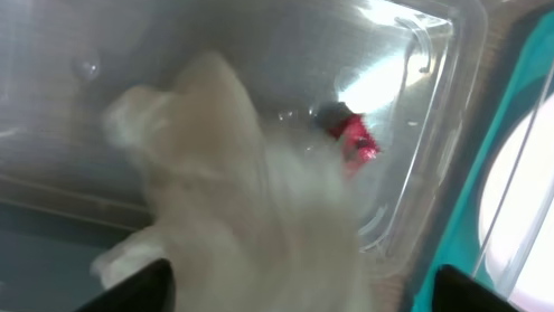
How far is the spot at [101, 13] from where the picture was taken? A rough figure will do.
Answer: 22 centimeters
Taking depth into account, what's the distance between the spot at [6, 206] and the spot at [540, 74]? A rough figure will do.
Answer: 35 centimeters
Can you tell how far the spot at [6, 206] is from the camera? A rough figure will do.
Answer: 25 centimeters
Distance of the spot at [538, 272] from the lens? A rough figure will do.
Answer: 24 centimeters
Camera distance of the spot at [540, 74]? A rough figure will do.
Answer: 21 centimeters
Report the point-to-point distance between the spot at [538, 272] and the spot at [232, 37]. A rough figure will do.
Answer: 26 centimeters
